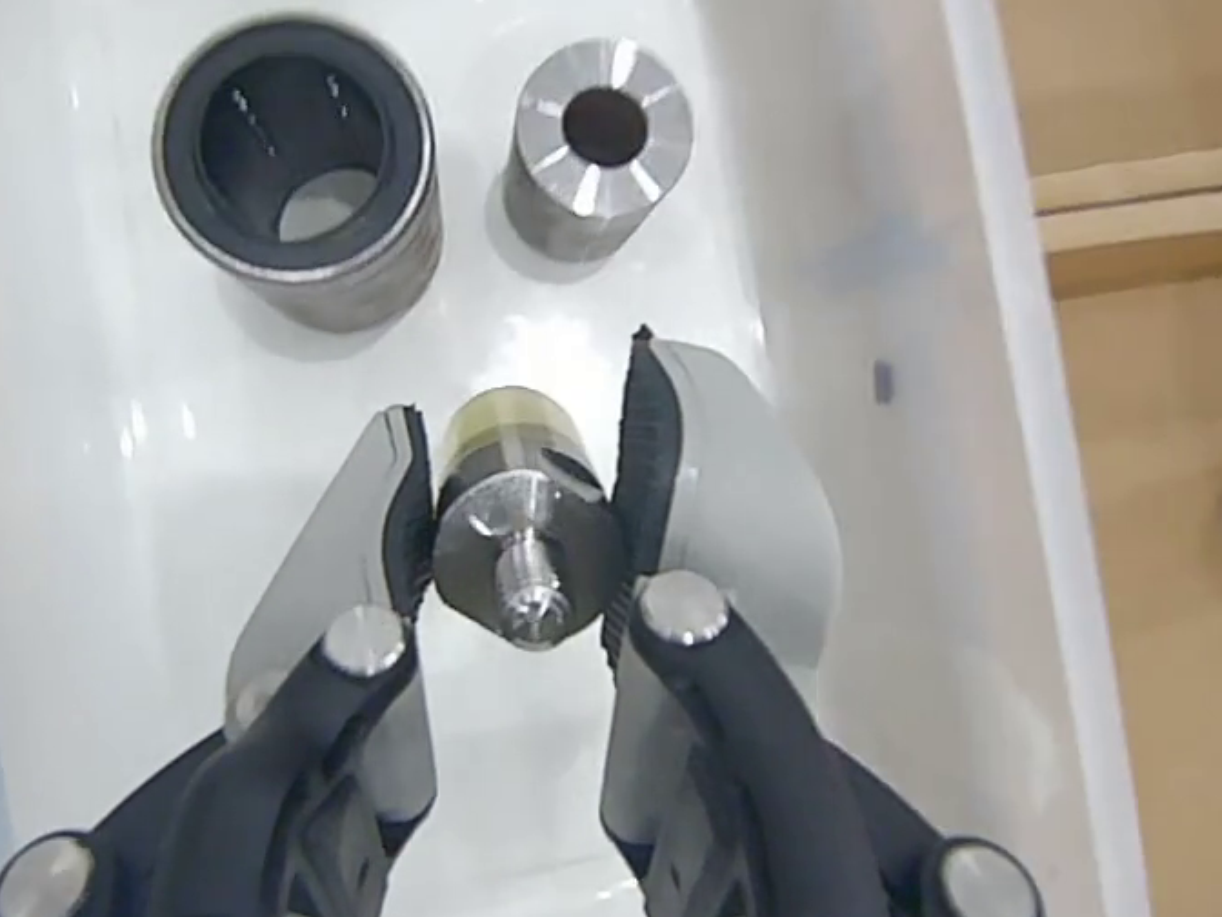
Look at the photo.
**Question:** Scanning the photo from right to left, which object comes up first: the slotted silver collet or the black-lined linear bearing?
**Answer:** The slotted silver collet.

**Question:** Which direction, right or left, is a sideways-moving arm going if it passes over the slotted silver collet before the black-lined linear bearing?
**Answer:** Left.

